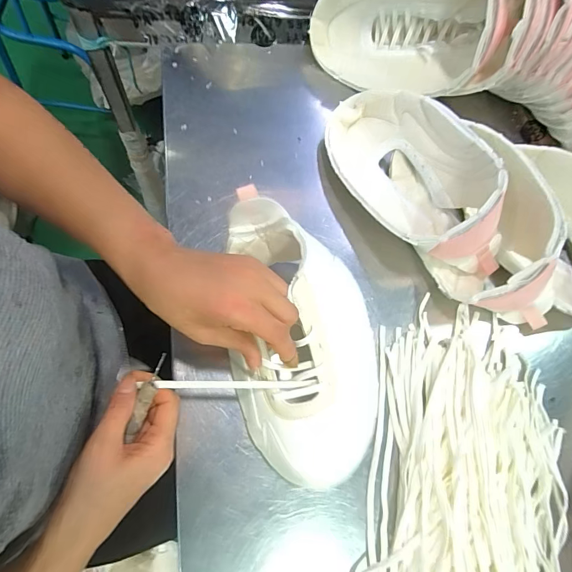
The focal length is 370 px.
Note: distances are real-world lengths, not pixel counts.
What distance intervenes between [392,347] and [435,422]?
0.083m

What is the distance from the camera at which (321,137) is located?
1.564ft

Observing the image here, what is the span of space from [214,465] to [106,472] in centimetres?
11.1

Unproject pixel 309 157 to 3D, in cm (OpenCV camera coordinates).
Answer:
(2.9, -16.3, 46.4)

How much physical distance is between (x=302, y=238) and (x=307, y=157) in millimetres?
186

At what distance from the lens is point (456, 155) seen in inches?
16.42

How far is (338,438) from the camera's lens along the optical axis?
32.3 centimetres

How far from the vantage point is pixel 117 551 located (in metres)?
0.456

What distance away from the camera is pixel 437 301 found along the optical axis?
1.397 ft

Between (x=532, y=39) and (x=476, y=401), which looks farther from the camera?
(x=532, y=39)

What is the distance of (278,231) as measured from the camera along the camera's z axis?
1.139ft

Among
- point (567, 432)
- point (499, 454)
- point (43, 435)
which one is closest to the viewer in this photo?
point (43, 435)

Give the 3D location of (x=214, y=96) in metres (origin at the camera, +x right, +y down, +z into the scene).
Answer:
(-0.093, -0.249, 0.481)

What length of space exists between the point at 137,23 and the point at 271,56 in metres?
0.201

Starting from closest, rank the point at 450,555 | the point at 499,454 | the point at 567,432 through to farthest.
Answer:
the point at 450,555 < the point at 499,454 < the point at 567,432

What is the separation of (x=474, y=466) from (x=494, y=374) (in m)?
0.099

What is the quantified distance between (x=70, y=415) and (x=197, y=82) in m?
0.424

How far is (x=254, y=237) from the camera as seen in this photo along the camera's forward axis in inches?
13.73

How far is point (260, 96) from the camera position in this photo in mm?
483

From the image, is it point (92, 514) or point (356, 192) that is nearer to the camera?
point (92, 514)

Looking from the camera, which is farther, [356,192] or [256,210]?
[356,192]

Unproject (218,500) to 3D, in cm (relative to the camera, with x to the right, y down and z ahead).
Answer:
(-6.2, 19.8, 33.9)

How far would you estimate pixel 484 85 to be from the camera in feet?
1.523
